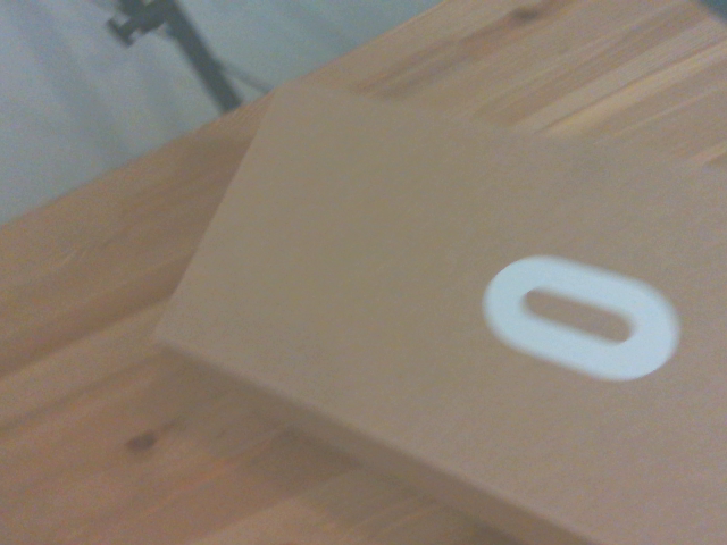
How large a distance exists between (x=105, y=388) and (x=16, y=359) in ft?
0.307

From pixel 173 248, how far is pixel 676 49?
43.6cm

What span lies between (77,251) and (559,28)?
17.92 inches

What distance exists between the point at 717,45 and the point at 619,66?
0.073 m

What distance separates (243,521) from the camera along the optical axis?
18.13 inches

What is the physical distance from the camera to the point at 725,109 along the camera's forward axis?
0.510 metres

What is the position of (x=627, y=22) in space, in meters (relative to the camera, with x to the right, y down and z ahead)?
(0.219, -0.213, 0.569)

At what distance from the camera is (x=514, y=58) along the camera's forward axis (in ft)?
1.906

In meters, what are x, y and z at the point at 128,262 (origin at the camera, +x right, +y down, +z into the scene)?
(-0.196, -0.015, 0.585)

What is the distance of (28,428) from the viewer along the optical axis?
536mm

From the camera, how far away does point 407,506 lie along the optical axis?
43.8 centimetres

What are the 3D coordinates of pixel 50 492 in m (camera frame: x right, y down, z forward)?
(-0.226, 0.155, 0.507)

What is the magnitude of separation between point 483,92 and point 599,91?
0.297 ft

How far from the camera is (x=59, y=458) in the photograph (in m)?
0.517

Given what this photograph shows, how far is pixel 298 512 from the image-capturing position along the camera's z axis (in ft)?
1.490

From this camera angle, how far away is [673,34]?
55.1 centimetres

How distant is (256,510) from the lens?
1.515ft
